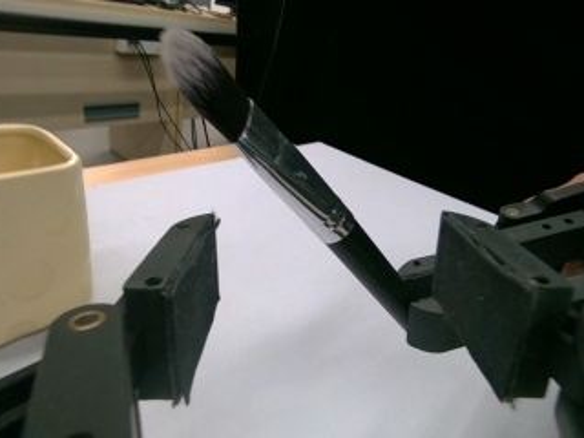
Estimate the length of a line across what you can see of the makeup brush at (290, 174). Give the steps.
Physical span: about 1.1 cm
Edge pixels: (274, 189), (307, 160)
Span in pixels = sqrt((307 - 274)^2 + (189 - 160)^2) = 44 px
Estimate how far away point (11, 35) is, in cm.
115.6
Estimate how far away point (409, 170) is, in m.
1.279
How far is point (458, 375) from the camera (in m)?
0.267
